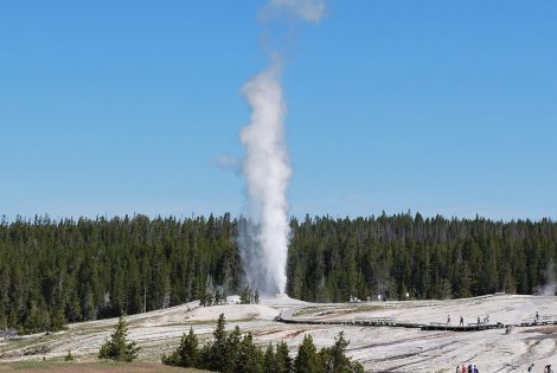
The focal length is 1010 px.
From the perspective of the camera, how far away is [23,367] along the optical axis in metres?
74.4

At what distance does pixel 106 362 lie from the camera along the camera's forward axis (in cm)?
7843

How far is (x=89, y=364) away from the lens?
77.1 meters

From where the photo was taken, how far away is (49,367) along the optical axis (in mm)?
74541

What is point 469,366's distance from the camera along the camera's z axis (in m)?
79.4

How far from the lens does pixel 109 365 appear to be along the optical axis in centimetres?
7698

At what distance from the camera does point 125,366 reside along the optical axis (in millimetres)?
76153

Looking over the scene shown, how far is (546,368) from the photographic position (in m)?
78.8

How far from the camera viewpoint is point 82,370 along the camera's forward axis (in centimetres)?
7388
